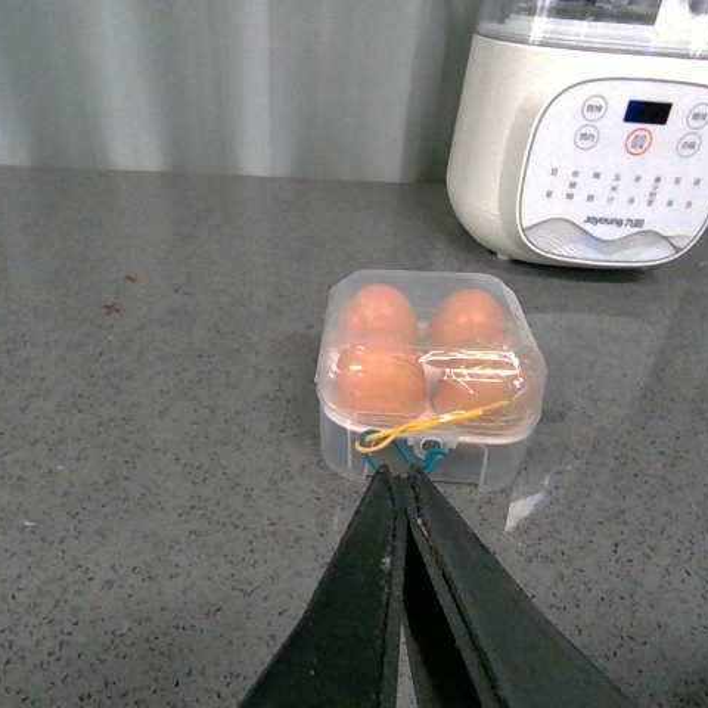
Operator: Does the egg @ column 375, row 382 fit in 0.45 inches of space side to side? (Y/N)
Robot: N
Operator: What's your best estimate of how long the egg @ column 375, row 382 is?
Robot: 1.5 inches
Operator: Give the depth of the box @ column 428, row 353 relative to the camera.
Robot: 10.0 inches
